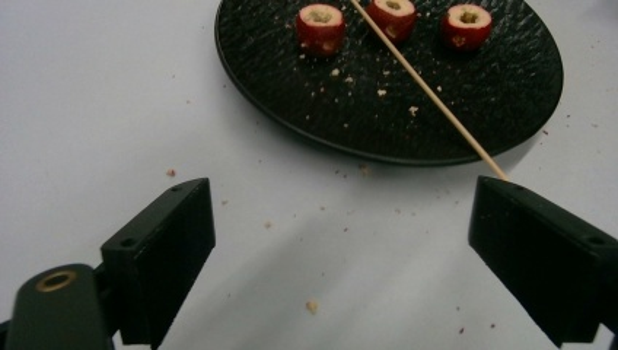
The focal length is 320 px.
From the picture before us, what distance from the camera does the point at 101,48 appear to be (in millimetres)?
200

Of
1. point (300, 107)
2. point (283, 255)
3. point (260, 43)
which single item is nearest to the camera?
point (283, 255)

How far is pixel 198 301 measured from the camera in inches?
5.06

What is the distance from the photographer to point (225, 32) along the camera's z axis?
0.181 meters

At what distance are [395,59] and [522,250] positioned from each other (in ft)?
0.494

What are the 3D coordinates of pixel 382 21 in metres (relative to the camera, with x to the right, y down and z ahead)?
(0.045, -0.094, 0.193)

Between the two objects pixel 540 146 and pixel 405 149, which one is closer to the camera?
pixel 405 149

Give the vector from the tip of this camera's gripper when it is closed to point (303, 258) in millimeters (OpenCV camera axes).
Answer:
(-12, 29, 26)

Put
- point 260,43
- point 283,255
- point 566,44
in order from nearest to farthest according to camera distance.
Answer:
point 283,255
point 260,43
point 566,44

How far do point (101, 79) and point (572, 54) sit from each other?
31.6 centimetres

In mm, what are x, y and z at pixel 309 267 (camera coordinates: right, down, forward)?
(0, 40, 138)

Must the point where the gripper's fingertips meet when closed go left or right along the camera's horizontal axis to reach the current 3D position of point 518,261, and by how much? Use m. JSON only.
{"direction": "right", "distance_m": 0.043}

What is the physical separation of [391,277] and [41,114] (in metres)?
0.201

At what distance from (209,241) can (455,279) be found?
0.353 ft

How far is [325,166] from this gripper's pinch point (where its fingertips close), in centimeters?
5.2

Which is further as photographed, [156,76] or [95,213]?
[156,76]

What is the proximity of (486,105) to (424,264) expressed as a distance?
97 millimetres

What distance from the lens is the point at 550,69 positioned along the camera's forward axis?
183 millimetres

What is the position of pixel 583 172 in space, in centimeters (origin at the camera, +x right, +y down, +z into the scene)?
(15.1, -0.1, 17.2)

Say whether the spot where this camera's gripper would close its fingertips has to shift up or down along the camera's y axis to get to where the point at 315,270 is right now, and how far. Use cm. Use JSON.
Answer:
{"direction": "down", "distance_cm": 3.4}

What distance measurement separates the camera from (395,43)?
0.663 ft

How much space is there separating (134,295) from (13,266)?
113mm

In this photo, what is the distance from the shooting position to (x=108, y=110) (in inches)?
6.92

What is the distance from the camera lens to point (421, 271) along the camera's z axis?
0.140m

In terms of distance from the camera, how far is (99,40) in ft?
0.671

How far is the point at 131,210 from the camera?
0.480ft
